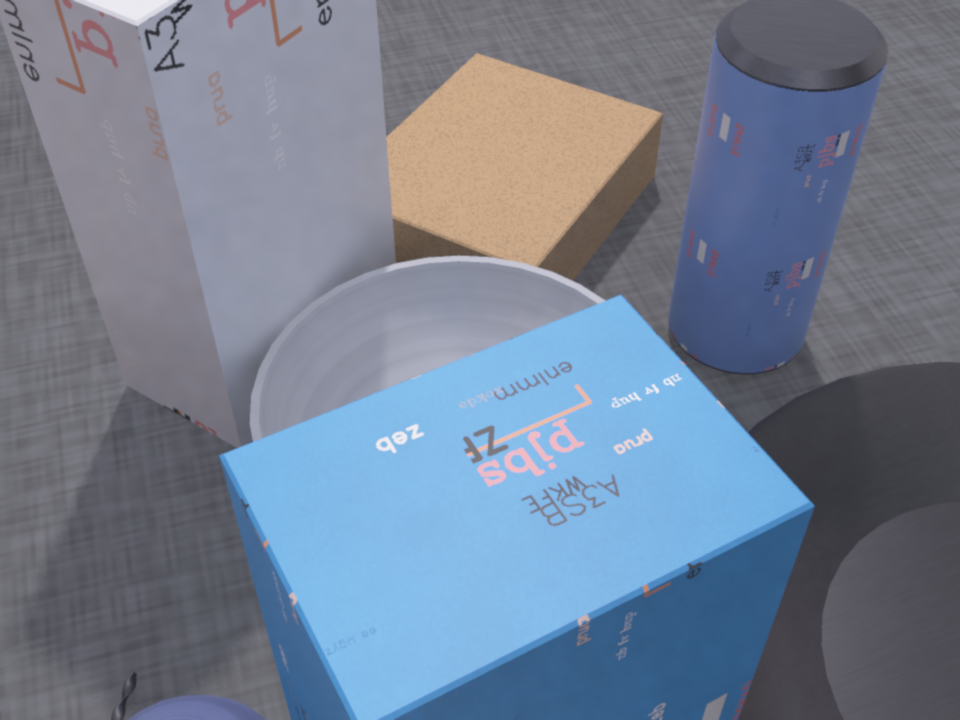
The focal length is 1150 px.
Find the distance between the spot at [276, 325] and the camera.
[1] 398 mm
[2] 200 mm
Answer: [1]
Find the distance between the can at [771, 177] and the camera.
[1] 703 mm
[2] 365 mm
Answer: [2]
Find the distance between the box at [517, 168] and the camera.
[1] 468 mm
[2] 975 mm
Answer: [1]
